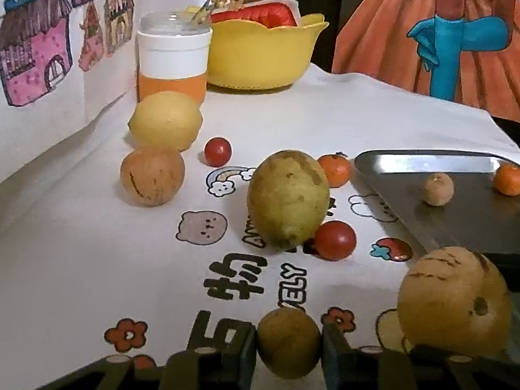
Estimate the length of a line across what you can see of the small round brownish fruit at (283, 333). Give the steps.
Actual span: about 2.8 cm
Opposite edges: (269, 312), (309, 372)
Apparent span = sqrt((309 - 269)^2 + (372 - 312)^2) = 72 px
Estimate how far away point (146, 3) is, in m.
0.391
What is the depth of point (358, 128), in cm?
45.3
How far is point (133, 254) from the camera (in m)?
0.235
